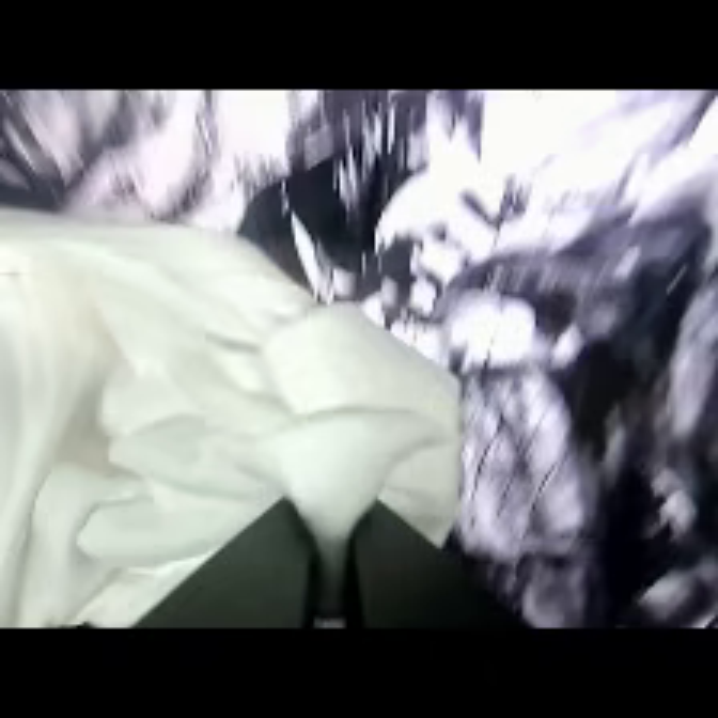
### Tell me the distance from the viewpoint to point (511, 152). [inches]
12.0 inches

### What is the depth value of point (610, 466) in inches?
13.4 inches

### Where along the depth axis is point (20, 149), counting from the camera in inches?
14.2 inches

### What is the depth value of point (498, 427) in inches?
13.7 inches

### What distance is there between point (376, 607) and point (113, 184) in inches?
11.3 inches

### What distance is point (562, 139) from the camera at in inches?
11.8 inches

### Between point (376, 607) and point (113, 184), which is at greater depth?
Point (113, 184)

